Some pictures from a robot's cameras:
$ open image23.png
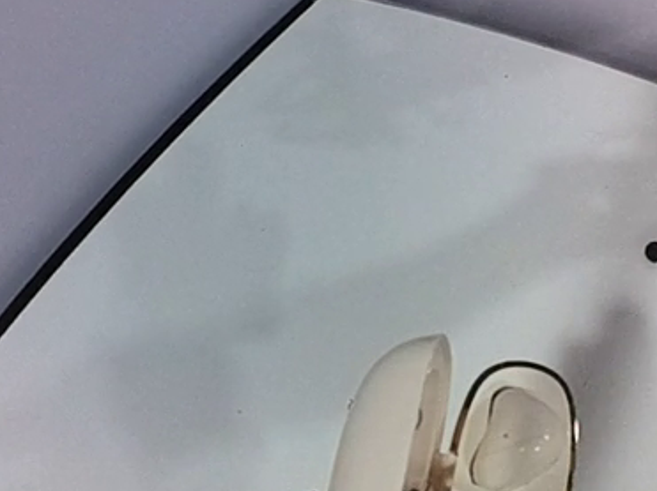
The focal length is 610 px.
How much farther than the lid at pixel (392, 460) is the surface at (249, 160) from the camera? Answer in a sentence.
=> From the camera, the surface at (249, 160) is more distant than the lid at pixel (392, 460) by 56.3 centimeters.
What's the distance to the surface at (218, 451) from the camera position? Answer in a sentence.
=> The surface at (218, 451) lies at roughly 47.3 centimeters from the camera.
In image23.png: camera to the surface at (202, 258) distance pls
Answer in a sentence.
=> The surface at (202, 258) is at a depth of 58.5 centimeters.
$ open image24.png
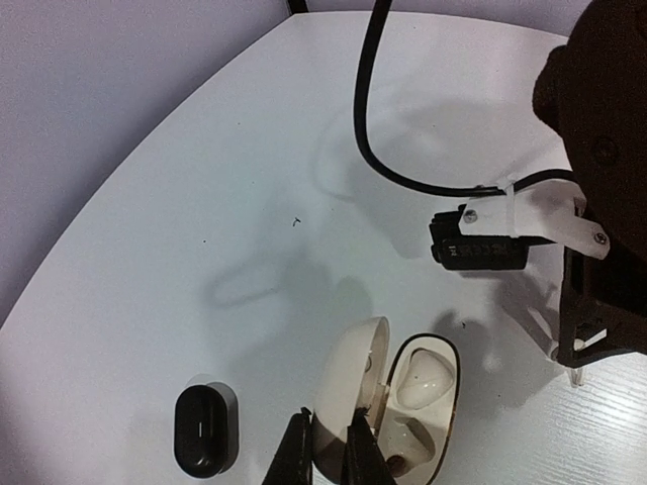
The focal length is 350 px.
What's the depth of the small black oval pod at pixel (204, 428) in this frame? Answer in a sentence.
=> Measured from the camera, the small black oval pod at pixel (204, 428) is 20.0 centimeters away.
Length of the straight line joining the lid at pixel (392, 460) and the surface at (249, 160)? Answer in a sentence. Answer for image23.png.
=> The Euclidean distance from the lid at pixel (392, 460) to the surface at (249, 160) measures 58.5 centimeters.
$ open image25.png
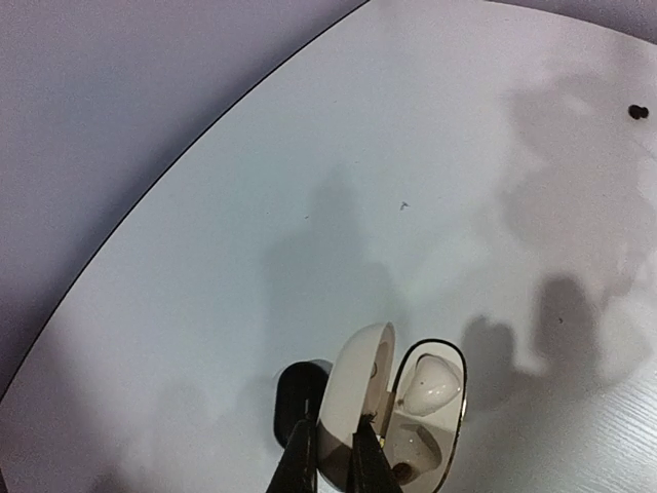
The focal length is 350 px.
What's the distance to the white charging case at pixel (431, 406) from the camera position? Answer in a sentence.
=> Looking through the camera, the white charging case at pixel (431, 406) is about 9.9 centimeters away.
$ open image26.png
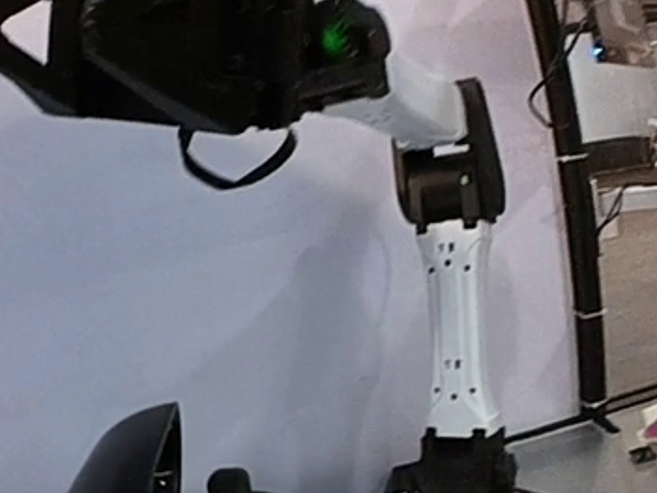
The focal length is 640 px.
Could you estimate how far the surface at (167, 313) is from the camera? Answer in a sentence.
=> The distance from the camera to the surface at (167, 313) is 74.9 centimeters.
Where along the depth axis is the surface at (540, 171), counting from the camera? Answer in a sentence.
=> In this image, the depth of the surface at (540, 171) is roughly 79.4 centimeters.
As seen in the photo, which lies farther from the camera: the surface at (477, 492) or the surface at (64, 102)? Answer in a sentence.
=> In this photo, of the surface at (477, 492) and the surface at (64, 102), the more distant one is the surface at (477, 492).
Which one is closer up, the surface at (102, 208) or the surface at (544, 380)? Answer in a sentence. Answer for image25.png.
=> When the surface at (102, 208) and the surface at (544, 380) are compared by distance to the camera, the closer is the surface at (544, 380).
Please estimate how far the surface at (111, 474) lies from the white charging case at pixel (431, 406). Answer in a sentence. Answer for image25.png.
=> distance from the surface at (111, 474) to the white charging case at pixel (431, 406) is roughly 33.0 centimeters
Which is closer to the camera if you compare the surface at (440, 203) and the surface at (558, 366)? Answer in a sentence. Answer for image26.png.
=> Checking the surface at (440, 203) against the surface at (558, 366), the one with less depth is the surface at (440, 203).
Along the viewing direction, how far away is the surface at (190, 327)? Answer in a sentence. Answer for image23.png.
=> The z-distance from the camera to the surface at (190, 327) is 54.2 centimeters.
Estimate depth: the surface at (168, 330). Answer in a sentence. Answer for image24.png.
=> Seen from the camera, the surface at (168, 330) lies at a depth of 27.8 centimeters.
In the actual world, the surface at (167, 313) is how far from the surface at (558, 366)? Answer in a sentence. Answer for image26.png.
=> The surface at (167, 313) and the surface at (558, 366) are 52.3 centimeters apart.
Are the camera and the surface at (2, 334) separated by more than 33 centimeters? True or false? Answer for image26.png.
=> true
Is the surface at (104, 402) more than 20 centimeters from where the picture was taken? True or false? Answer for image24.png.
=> true
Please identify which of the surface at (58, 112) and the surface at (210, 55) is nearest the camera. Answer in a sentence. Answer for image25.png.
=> Weighing the surface at (58, 112) against the surface at (210, 55) for camera distance, the nearer is the surface at (58, 112).
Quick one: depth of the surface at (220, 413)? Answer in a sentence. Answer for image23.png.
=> The depth at the surface at (220, 413) is 49.1 centimeters.
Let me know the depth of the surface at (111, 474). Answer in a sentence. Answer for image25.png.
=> The surface at (111, 474) appears at a camera distance of 25.1 centimeters.
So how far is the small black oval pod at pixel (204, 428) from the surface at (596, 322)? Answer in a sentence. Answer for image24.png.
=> The straight-line distance between the small black oval pod at pixel (204, 428) and the surface at (596, 322) is 23.2 centimeters.
